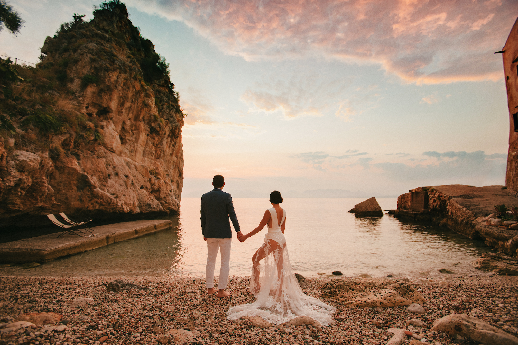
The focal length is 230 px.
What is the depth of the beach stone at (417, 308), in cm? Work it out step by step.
Opposite edges: (407, 307), (425, 312)
Real size ≈ 34.8 cm
Size in pixels = √((425 - 407)² + (312 - 307)²) = 19 px
Distance from the camera = focal length × real size / size in pixels = 230 × 34.8 / 19 = 421.3 cm
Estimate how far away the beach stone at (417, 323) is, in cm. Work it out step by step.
Opposite edges: (406, 321), (426, 325)
Real size ≈ 33.9 cm
Size in pixels = √((426 - 406)² + (325 - 321)²) = 20 px
Distance from the camera = focal length × real size / size in pixels = 230 × 33.9 / 20 = 389.9 cm
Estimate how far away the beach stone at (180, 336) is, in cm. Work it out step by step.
Opposite edges: (167, 333), (192, 333)
Real size ≈ 35.9 cm
Size in pixels = 192 - 167 = 25 px
Distance from the camera = focal length × real size / size in pixels = 230 × 35.9 / 25 = 330.3 cm
